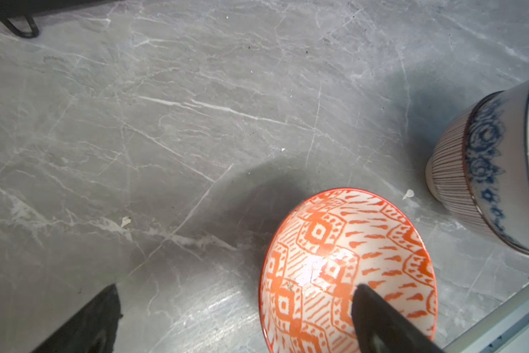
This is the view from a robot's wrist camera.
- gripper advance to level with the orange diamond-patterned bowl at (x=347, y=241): 0.08 m
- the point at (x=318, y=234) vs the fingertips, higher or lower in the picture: higher
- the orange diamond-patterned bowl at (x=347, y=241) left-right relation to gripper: right
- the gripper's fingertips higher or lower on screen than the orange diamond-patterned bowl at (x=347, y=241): lower
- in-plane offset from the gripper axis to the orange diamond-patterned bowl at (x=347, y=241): 0.09 m to the right, 0.05 m down
